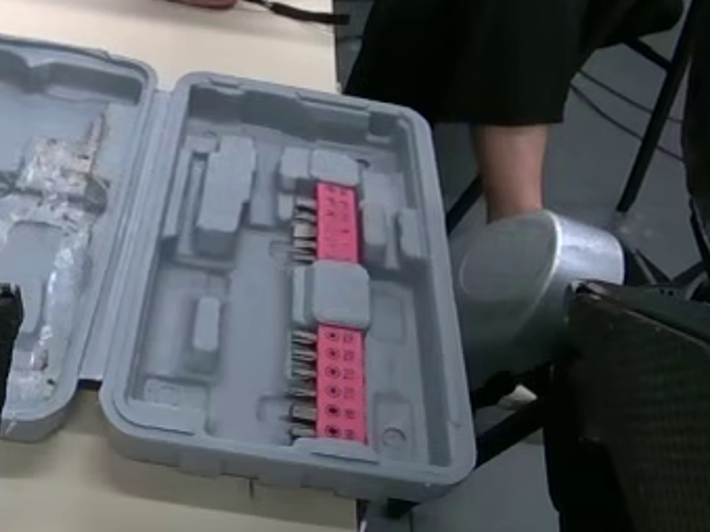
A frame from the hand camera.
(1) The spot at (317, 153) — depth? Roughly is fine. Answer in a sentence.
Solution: It's 36 centimetres away.
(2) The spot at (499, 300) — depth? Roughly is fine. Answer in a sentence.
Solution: It's 46 centimetres away.
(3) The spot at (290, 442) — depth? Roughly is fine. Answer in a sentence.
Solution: It's 27 centimetres away.
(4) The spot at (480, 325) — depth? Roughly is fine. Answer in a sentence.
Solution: It's 46 centimetres away.
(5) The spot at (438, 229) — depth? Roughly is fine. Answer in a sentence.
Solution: It's 34 centimetres away.
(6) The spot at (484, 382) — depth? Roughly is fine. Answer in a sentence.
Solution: It's 49 centimetres away.
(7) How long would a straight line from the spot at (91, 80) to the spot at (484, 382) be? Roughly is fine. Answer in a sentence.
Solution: The distance is about 27 centimetres.
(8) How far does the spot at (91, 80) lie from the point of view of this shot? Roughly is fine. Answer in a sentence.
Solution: The spot at (91, 80) sits about 37 centimetres away.
